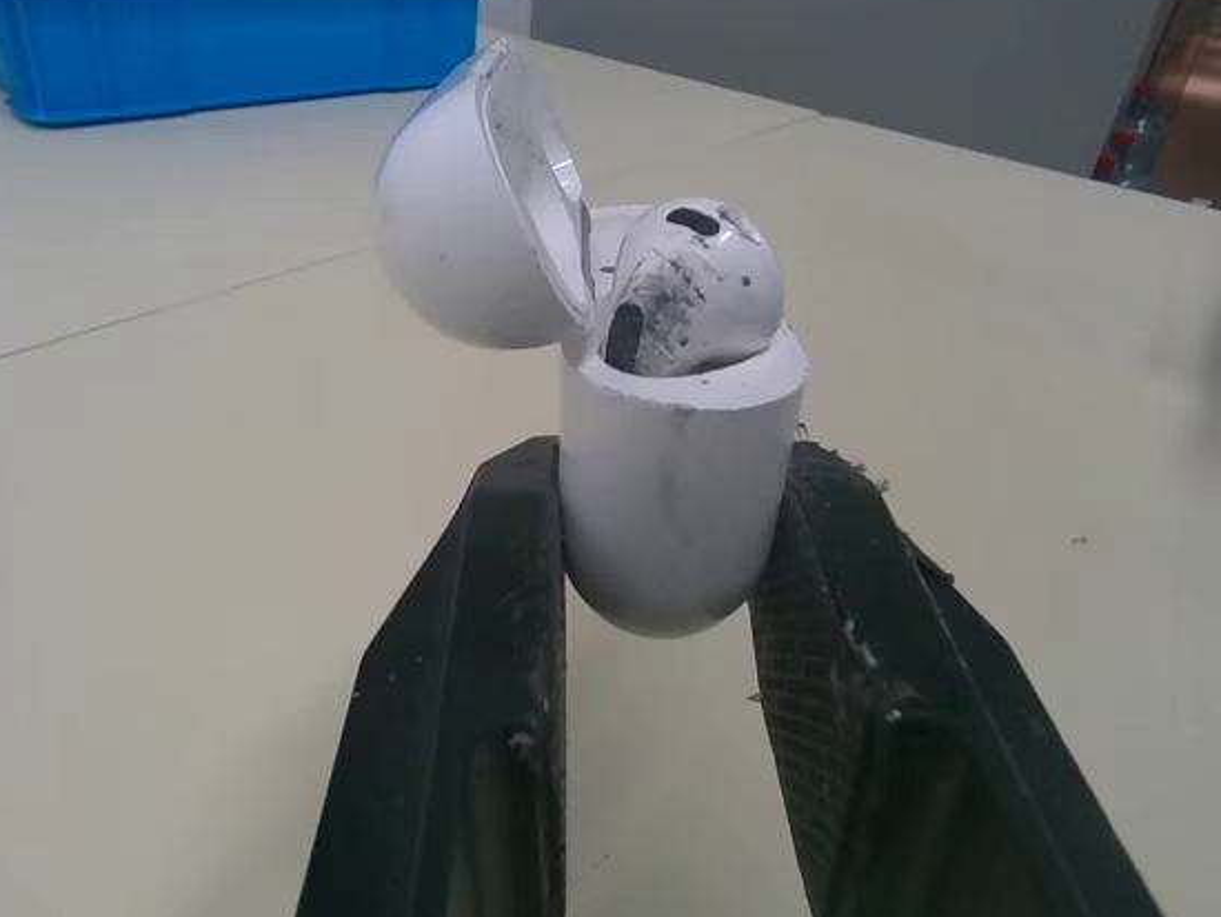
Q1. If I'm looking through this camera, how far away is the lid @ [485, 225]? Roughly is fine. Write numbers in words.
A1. Six centimetres

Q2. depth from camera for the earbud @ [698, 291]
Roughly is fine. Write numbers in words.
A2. Seven centimetres

